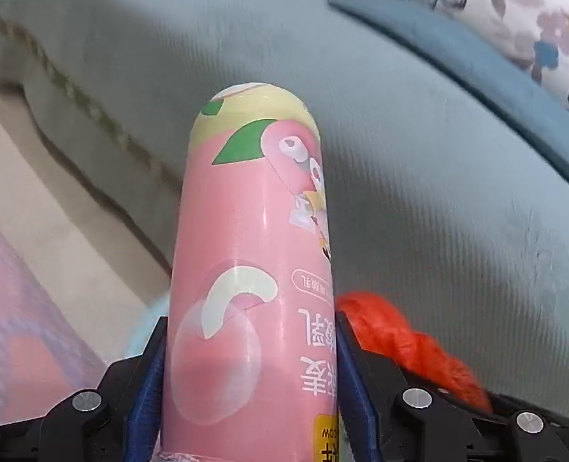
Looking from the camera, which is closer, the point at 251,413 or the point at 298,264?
the point at 251,413

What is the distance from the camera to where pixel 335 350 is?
3.98 inches

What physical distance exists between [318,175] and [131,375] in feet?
0.27

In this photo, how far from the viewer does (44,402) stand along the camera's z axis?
0.12 meters

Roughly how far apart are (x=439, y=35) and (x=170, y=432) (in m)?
0.75

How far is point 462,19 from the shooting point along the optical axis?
0.71 meters

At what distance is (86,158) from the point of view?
64.3 centimetres

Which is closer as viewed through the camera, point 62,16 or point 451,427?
point 451,427

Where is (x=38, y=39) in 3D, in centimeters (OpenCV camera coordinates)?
(-48.2, -38.4, 60.1)

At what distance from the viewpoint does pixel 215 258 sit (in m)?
0.10

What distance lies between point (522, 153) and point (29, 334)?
25.03 inches

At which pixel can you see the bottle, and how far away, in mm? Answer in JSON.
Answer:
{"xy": [254, 266], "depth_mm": 98}

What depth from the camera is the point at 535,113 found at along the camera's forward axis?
57.4 centimetres

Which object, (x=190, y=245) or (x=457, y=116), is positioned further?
(x=457, y=116)

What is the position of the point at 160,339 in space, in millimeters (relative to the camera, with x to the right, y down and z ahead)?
(-33, 29, 99)

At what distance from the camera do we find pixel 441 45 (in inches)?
24.25

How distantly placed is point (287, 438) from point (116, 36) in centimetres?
56.5

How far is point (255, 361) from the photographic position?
85 mm
